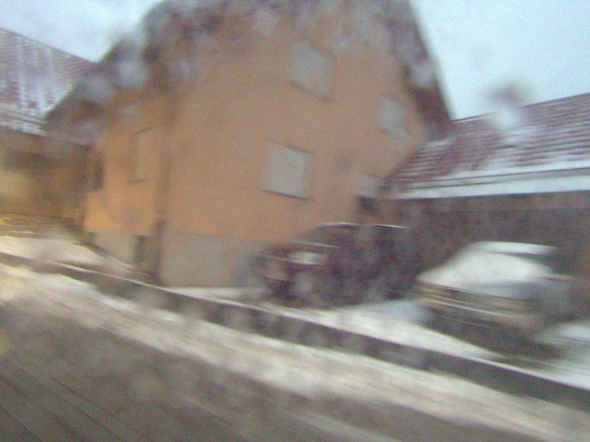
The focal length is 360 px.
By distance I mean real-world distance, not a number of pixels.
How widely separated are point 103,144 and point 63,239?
3204mm

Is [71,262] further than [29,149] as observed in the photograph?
No

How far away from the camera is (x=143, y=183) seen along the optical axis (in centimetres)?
867

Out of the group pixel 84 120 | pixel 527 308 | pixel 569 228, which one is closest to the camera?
pixel 527 308

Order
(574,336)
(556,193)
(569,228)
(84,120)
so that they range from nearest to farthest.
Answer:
(574,336), (556,193), (569,228), (84,120)

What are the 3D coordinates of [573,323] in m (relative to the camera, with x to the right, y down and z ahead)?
(5.55, 1.97, 6.92)

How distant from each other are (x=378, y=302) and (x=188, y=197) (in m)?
4.45

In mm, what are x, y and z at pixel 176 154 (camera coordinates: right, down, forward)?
(-2402, -1297, 7542)

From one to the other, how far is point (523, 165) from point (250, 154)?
6.94 m

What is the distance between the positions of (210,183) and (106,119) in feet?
19.2

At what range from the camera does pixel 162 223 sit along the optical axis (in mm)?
7454

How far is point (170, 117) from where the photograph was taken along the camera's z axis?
7.66 metres

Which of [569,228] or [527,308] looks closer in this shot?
[527,308]

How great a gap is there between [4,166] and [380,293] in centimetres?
1253

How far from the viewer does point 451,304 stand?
5.44m

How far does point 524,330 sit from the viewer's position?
5.15 meters

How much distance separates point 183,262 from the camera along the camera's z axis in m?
7.23

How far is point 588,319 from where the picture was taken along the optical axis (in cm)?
722

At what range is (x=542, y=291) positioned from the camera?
5.36 metres

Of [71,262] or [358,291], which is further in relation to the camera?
[71,262]

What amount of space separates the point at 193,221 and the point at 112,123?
5.58 metres

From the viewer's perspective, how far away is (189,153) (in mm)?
7339

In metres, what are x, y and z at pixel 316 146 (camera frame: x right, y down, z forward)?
(0.58, -1.90, 9.73)
